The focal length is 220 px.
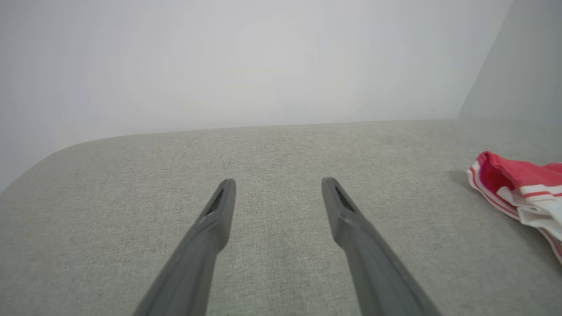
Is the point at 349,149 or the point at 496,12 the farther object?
the point at 496,12

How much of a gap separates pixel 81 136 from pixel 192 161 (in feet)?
1.416

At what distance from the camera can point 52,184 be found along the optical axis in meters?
0.267

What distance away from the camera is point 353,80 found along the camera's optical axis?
1.850ft

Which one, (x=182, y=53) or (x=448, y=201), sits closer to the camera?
(x=448, y=201)

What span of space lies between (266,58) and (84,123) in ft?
1.505

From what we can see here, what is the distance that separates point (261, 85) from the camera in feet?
1.733

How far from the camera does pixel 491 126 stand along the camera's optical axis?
40.9 cm

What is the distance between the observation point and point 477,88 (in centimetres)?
64.9

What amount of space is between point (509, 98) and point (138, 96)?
110.3cm

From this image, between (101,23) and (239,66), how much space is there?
0.272 meters

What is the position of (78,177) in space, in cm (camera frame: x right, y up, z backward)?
(-26.6, -3.7, -27.6)

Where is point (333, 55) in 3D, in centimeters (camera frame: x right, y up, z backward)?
(12.6, 22.5, -51.9)

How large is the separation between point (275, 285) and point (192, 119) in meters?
0.473

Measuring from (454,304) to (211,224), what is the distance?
19.1 cm

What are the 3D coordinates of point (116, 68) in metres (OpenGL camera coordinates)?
(-0.350, 0.173, -0.453)

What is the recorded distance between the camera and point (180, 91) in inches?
19.72

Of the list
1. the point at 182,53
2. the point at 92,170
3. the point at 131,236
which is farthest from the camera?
the point at 182,53

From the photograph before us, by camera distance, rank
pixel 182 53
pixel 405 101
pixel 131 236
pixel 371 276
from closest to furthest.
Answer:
1. pixel 371 276
2. pixel 131 236
3. pixel 182 53
4. pixel 405 101

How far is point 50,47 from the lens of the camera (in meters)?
0.406

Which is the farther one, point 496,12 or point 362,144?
point 496,12

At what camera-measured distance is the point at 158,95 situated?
0.498 meters

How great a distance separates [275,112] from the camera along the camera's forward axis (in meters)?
0.573
